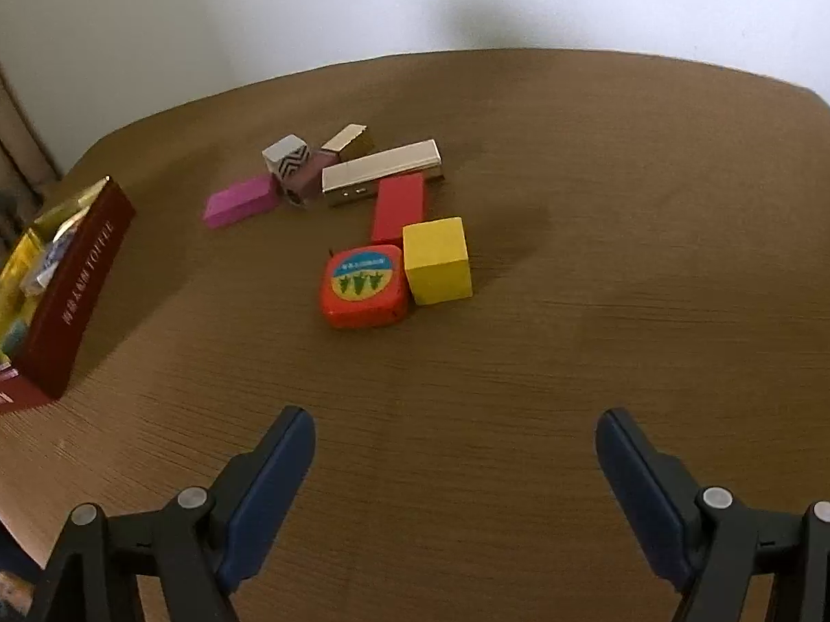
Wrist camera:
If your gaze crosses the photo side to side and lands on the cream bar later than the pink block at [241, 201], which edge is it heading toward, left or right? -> right
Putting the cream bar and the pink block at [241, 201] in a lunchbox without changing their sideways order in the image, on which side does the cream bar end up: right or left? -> right
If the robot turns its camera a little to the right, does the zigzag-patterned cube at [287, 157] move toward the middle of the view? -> no
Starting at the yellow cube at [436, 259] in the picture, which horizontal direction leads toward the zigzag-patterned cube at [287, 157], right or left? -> left
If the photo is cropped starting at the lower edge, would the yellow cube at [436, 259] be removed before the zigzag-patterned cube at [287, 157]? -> yes
